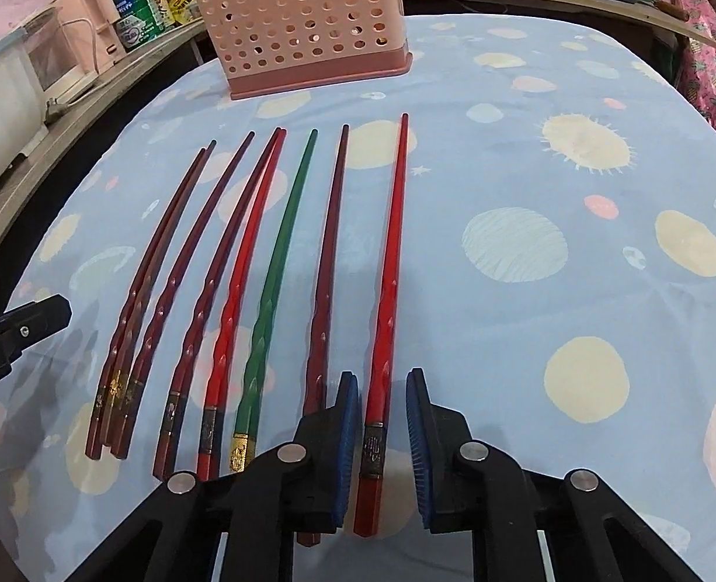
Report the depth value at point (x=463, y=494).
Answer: 6.6 centimeters.
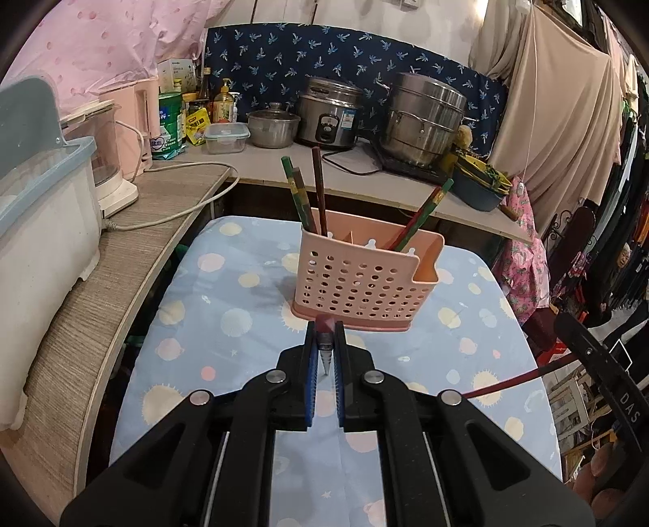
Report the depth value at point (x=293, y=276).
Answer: 41.1 centimeters.
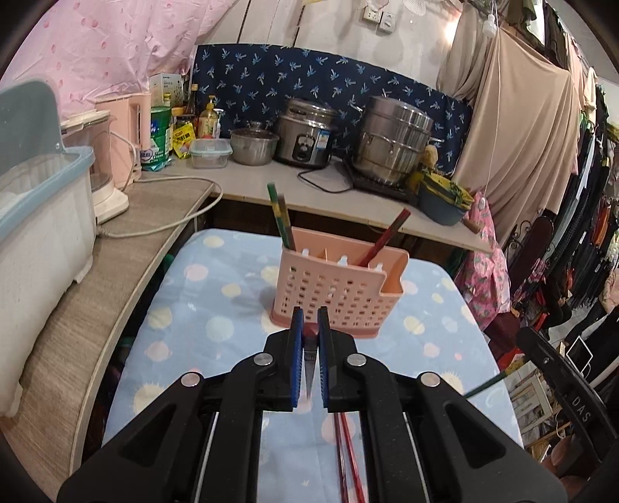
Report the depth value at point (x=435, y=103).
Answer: 92.7 centimeters.
